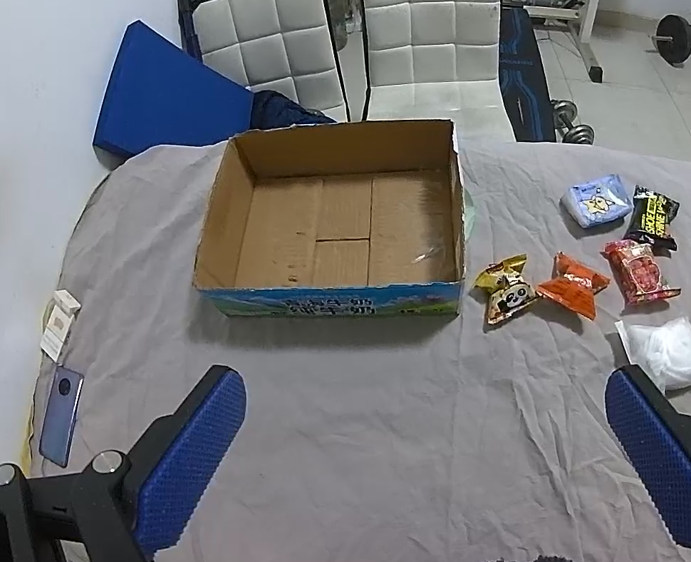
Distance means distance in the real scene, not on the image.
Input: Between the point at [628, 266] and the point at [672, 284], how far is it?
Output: Straight line: 86 mm.
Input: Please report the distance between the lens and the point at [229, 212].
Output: It's roughly 611 mm from the lens.
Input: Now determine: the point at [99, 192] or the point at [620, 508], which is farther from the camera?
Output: I think the point at [99, 192].
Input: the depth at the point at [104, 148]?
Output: Somewhere near 750 mm.
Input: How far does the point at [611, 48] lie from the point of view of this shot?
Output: Roughly 1760 mm.
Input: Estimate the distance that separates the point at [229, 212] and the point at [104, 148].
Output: Roughly 384 mm in a straight line.
